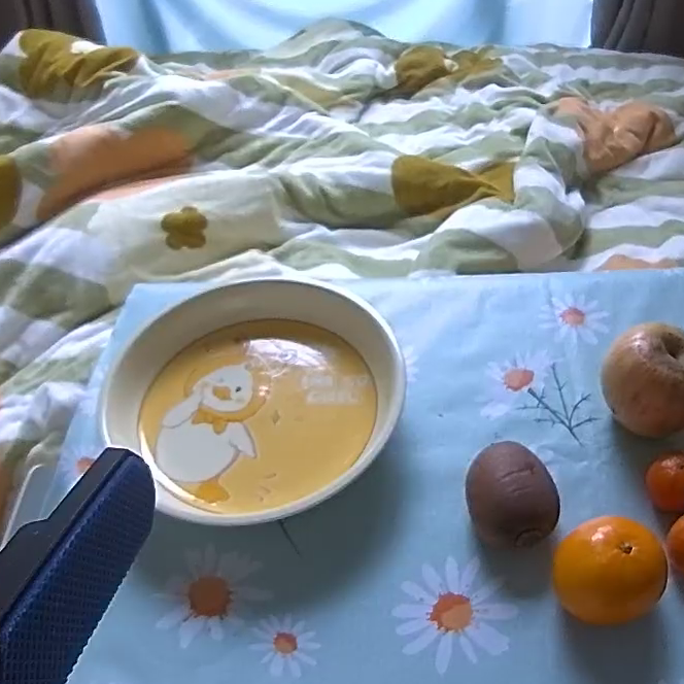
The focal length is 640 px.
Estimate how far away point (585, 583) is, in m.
0.268
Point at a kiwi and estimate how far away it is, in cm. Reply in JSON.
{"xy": [512, 497], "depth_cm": 31.5}
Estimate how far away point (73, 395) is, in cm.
59.5
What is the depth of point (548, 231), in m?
0.756
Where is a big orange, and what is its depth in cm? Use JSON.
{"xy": [610, 571], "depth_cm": 26.6}
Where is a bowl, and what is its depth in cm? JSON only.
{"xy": [335, 310], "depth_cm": 43.9}
